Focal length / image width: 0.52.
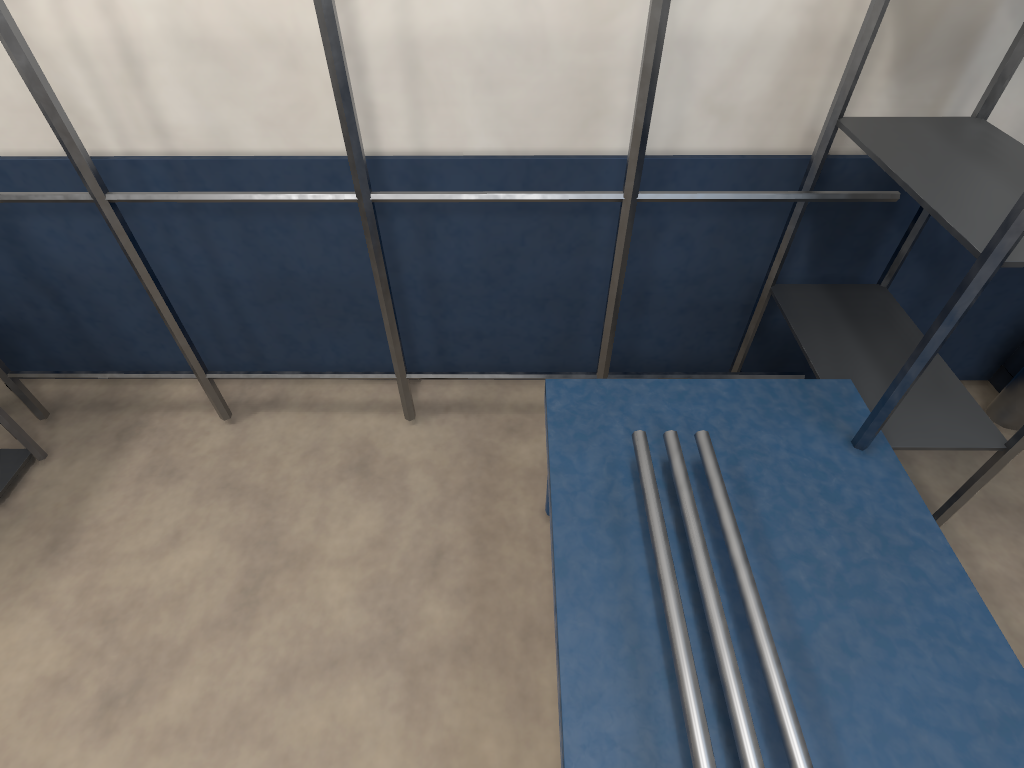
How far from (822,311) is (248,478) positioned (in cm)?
267.4

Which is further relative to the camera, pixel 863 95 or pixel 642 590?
pixel 863 95

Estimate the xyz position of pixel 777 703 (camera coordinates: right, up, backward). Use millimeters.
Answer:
(526, -633, -1092)

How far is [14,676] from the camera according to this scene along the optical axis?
6.651 ft

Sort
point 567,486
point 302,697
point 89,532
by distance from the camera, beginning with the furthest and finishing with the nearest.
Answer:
point 89,532 → point 302,697 → point 567,486

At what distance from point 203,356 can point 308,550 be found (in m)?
1.322

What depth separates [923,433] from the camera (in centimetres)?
182.4

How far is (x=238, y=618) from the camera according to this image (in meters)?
2.171

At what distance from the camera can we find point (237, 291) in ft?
8.772

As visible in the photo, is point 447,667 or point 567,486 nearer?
point 567,486

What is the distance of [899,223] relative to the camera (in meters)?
2.391

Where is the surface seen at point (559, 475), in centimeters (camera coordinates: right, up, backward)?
(14.6, -28.2, -169.9)

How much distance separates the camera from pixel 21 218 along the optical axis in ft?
7.888

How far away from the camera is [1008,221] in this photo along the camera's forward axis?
1.214 m

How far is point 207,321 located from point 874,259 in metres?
3.229

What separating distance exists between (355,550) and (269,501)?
509 mm

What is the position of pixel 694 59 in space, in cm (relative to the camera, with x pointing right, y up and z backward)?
(65.2, 116.0, -197.1)

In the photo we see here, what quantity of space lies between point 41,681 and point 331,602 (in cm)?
103.5

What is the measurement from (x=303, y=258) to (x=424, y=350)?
0.751 metres

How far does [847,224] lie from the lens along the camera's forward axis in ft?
7.860

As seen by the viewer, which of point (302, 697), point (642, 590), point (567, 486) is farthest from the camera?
point (302, 697)

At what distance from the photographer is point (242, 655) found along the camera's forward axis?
81.68 inches

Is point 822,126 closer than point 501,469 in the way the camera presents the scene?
Yes
